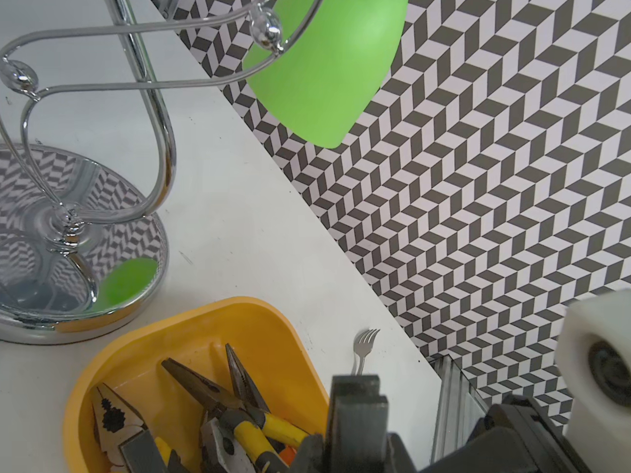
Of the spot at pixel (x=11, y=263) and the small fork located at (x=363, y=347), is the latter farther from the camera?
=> yep
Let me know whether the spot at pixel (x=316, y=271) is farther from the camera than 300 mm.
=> yep
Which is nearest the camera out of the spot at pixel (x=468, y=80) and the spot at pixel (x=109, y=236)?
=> the spot at pixel (x=109, y=236)
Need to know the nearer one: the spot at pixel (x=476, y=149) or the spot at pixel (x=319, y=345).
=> the spot at pixel (x=319, y=345)
